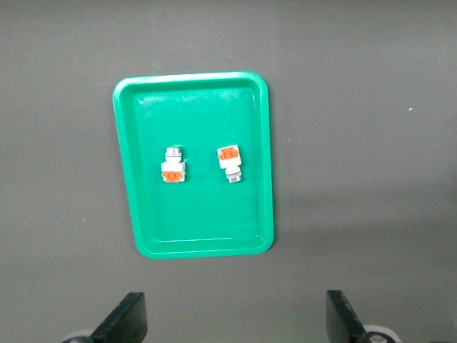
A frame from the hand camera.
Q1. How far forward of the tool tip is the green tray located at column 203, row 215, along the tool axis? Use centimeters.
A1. 43.8

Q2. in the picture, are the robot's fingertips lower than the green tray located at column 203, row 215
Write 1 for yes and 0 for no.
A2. 1

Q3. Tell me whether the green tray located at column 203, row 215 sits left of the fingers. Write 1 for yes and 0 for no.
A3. 1

